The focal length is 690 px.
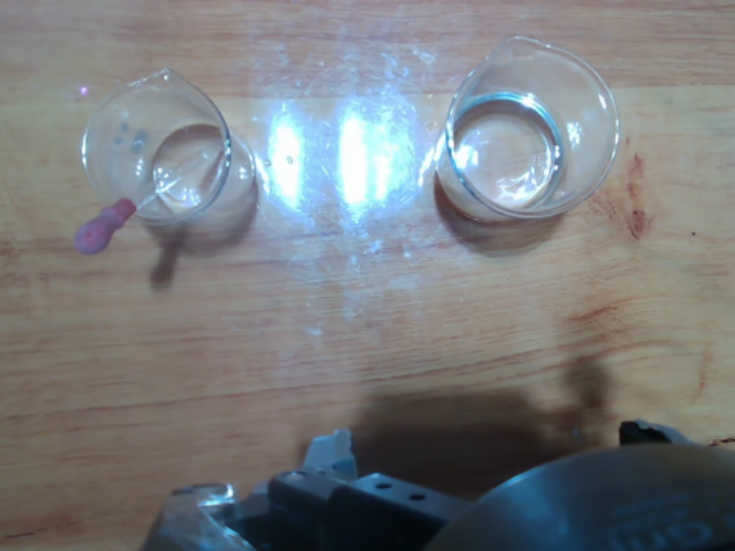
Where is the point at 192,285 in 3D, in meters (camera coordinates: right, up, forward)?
(-0.108, -0.006, 0.427)

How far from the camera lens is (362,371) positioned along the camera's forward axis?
0.428 m

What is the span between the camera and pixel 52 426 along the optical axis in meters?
0.428

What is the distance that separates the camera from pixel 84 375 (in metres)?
0.428

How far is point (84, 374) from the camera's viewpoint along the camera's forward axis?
42.8cm

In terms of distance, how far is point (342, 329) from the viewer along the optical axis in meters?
0.428

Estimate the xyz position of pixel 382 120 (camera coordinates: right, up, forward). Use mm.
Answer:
(9, 95, 425)

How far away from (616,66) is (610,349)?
17.3 cm

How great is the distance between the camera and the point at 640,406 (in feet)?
1.410

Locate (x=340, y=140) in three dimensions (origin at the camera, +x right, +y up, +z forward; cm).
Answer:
(-1.6, 8.3, 42.5)

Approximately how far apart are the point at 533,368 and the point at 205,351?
0.666ft

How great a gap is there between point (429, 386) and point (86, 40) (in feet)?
0.976

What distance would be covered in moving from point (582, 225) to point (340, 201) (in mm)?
149

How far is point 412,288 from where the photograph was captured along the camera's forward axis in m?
0.427

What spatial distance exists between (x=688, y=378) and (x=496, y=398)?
0.387 ft

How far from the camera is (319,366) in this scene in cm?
42.8

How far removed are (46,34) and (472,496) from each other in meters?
0.385

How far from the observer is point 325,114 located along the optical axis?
0.425 m
